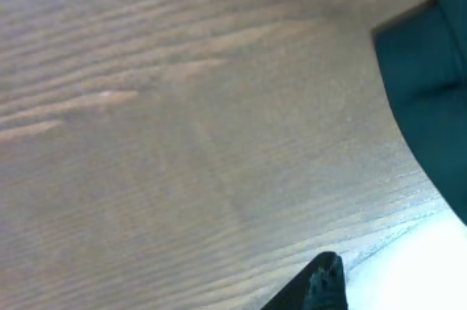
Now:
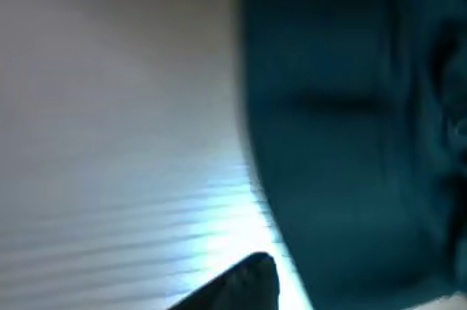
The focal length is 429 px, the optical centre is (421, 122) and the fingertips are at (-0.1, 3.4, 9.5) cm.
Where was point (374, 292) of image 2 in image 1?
out of view
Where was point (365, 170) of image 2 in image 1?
[463, 124]
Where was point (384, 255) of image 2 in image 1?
out of view
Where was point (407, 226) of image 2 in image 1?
out of view
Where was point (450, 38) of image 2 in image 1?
out of view
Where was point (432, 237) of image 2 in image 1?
out of view
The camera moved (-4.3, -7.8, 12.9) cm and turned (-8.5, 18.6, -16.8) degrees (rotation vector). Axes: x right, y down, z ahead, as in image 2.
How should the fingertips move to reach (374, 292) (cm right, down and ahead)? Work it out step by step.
In image 1: out of view, so can't triangulate
Depth ≈ 21.3 cm
Right of the camera = (x - centre x) · depth / focal length = (374 - 421) · 21.3 / 429 = -2.3 cm
Down from the camera = (y - centre y) · depth / focal length = (292 - 122) · 21.3 / 429 = 8.4 cm
Offset = (right, down, depth) - fingertips = (-2.3, 8.4, 21.3) - (-0.1, 3.4, 9.5) = (-2.2, 5.0, 11.8) cm
Between the fingers? no
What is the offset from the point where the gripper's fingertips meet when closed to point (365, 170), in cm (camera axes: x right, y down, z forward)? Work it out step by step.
In image 1: (463, 124)
Lens distortion: small
Without the rotation = (463, 124) rotated by (8.5, -18.6, 16.8) degrees = (331, 51)
Shift in y = 51 - 170 = -119 px
Pixels from centre = 51 - 122 = -71 px
Depth = (focal length · move down - pixels from centre · move ahead) / shift = (429 · (-7.8) - (-71) · 12.9) / (-119) = (-3346.2 - (-915.9)) / (-119) = -2430.3 / (-119) = 20.4 cm
Right of the camera = (x - centre x) · depth / focal length = (365 - 421) · 20.4 / 429 = -2.7 cm
Down from the camera = (y - centre y) · depth / focal length = (170 - 122) · 20.4 / 429 = 2.3 cm
Offset = (right, down, depth) - fingertips = (-2.7, 2.3, 20.4) - (-0.1, 3.4, 9.5) = (-2.6, -1.1, 10.9) cm
Between the fingers? no
